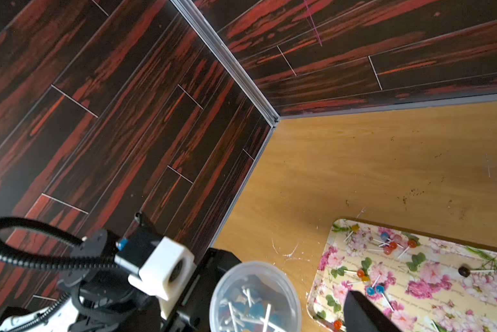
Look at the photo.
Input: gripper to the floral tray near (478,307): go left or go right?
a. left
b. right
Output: b.
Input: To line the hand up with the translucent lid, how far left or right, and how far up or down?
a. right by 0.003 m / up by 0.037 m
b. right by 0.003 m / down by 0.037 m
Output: b.
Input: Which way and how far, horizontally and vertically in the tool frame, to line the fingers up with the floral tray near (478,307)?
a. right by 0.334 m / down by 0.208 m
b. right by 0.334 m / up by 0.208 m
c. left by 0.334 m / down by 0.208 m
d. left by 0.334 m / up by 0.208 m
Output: a.
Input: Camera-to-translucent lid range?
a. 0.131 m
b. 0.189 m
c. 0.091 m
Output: a.
